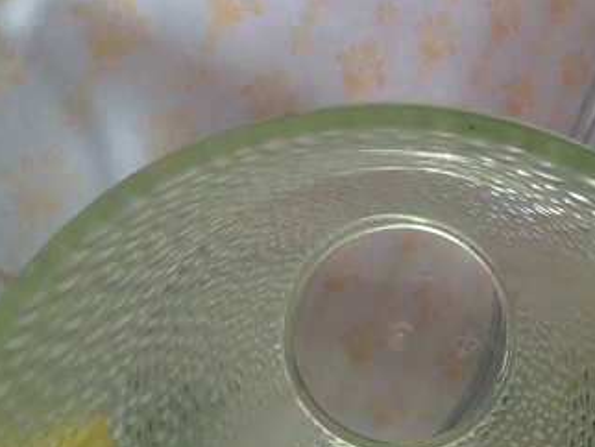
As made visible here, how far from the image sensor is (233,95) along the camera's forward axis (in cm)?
58.7

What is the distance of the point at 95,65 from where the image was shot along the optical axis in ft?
1.717

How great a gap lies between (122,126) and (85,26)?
0.248 feet

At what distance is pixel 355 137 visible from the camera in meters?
0.073

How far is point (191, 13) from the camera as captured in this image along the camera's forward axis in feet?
1.799

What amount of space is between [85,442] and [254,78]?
525 millimetres

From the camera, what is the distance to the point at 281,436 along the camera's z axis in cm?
13.7

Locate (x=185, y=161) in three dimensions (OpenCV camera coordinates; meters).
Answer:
(-0.011, -0.007, 0.077)

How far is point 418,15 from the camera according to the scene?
0.662 m

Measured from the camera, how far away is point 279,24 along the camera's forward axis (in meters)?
0.590

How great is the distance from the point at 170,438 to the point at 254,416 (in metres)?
0.024

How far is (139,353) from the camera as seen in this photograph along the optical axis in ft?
0.338

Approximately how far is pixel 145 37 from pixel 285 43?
11.8cm

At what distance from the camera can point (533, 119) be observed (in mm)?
791

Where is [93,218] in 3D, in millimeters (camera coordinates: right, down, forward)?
(-21, -1, 80)

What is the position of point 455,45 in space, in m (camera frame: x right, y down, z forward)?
(0.156, -0.176, 0.697)
